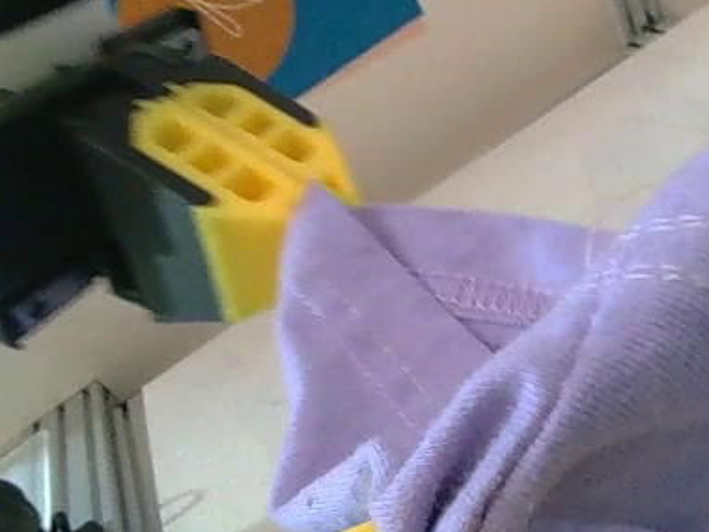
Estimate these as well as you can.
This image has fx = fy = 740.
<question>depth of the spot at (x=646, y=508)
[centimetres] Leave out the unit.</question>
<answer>9</answer>
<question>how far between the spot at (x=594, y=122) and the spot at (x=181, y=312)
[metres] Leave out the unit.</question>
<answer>0.57</answer>
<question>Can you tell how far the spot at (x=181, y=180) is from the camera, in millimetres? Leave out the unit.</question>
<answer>176</answer>
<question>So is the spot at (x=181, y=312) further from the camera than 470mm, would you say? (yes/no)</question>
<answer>no</answer>
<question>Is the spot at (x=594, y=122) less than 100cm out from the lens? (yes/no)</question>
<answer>yes</answer>
